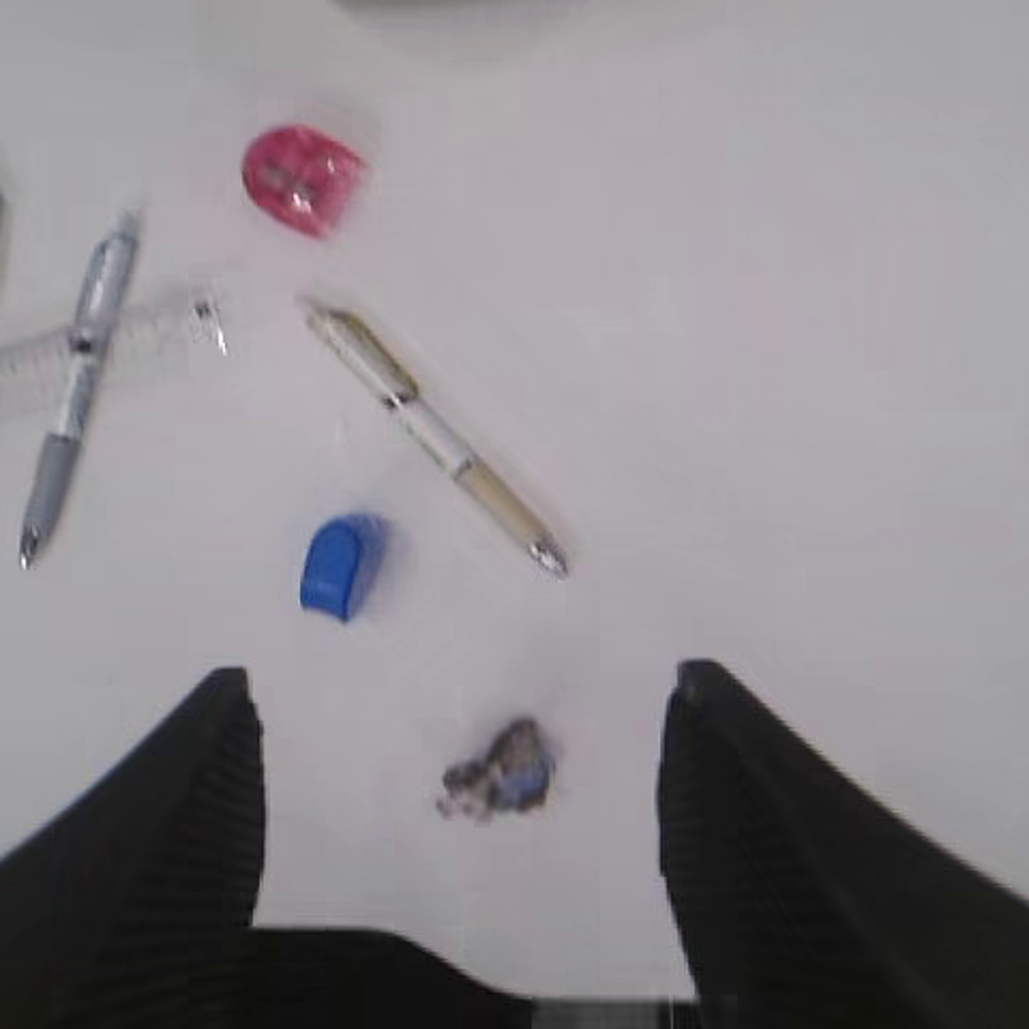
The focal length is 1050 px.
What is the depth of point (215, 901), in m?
0.10
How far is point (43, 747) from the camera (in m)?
0.42
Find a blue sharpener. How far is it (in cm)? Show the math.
Pixel: (346, 547)
Edges: (324, 613), (358, 515)
Span in the image = √((358 - 324)² + (613 - 515)²) = 104 px
Actual span ≈ 3.6 cm
Distance = focal length · actual span / span in the image = 1050 · 3.6 / 104 = 36.3 cm
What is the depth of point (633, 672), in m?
0.38
